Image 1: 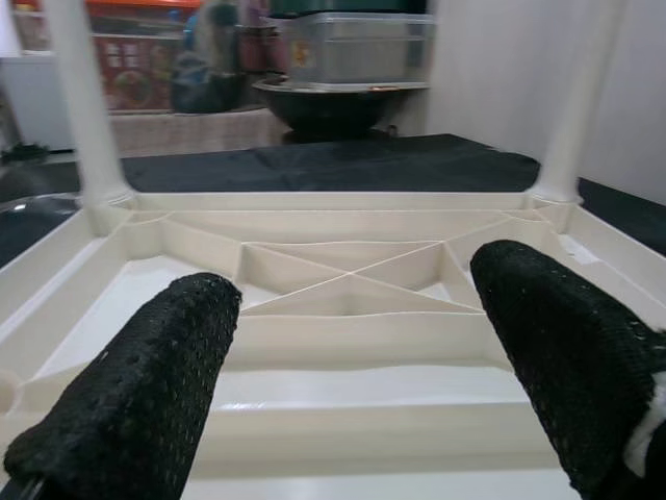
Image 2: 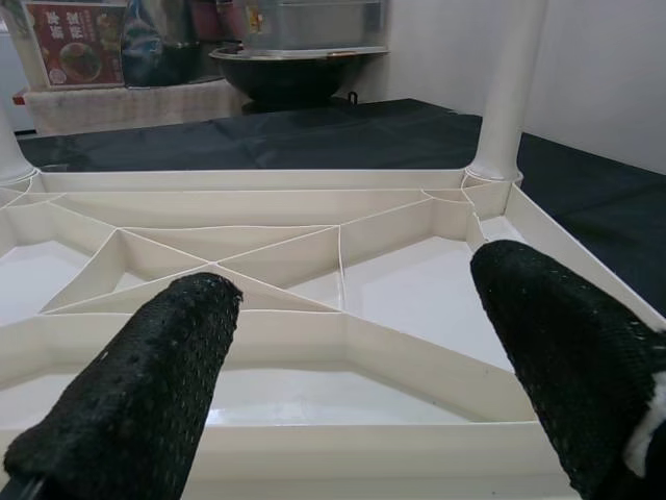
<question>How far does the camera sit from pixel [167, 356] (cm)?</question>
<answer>Its depth is about 6.7cm.</answer>
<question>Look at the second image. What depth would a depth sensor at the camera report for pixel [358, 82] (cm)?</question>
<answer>Estimated at 105.0cm.</answer>
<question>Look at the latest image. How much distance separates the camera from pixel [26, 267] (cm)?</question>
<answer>30.9cm, roughly.</answer>
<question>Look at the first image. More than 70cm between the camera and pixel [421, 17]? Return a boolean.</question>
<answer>True</answer>
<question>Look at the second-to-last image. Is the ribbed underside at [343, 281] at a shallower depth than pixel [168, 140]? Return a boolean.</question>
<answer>True</answer>
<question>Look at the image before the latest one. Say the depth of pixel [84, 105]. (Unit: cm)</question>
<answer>Estimated at 37.7cm.</answer>
